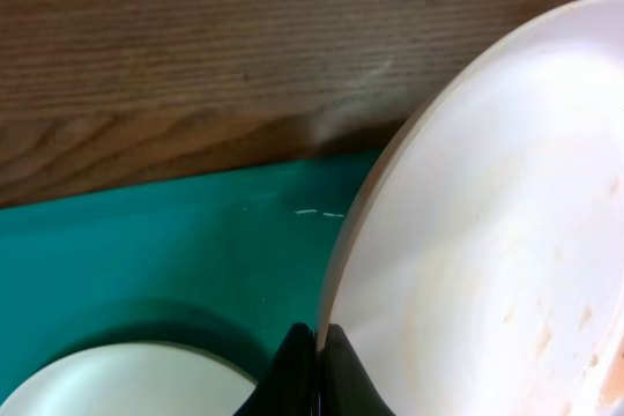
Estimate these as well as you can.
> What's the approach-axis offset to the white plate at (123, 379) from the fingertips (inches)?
3.2 inches
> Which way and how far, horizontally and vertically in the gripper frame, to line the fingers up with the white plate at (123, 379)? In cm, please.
Left 11.3 centimetres, then down 11.3 centimetres
